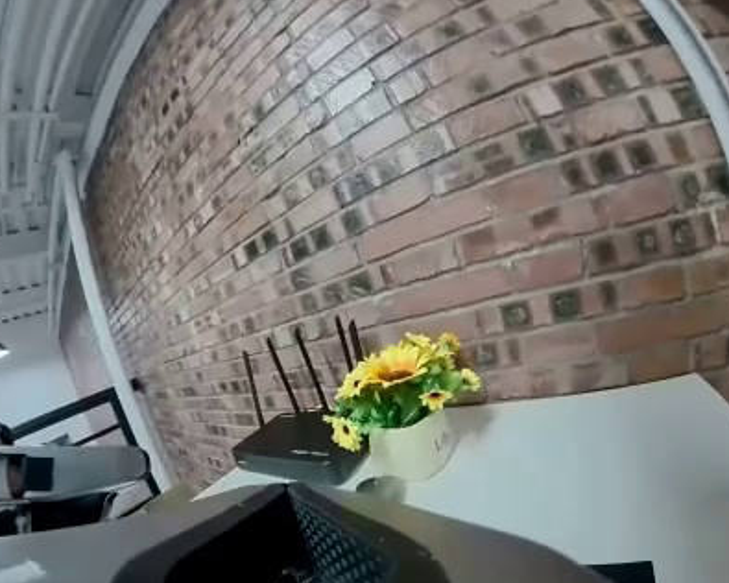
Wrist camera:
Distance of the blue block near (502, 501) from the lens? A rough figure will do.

not found

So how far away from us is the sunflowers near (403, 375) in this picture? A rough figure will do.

35 cm

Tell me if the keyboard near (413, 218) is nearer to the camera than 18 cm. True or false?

no keyboard visible

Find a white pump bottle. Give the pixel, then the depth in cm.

not in frame

